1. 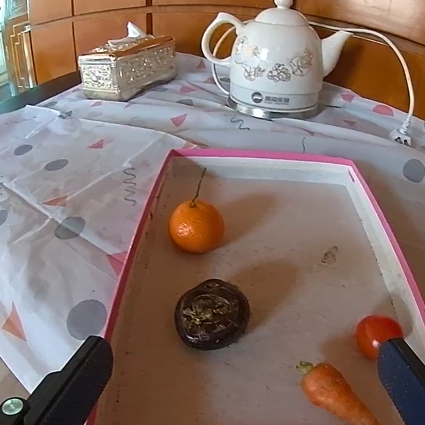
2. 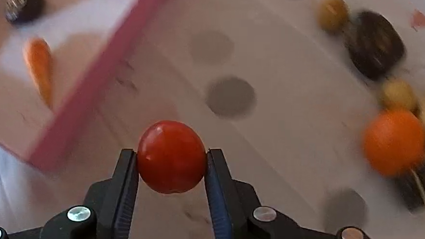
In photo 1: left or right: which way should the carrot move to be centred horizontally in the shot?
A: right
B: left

B

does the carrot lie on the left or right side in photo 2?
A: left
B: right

A

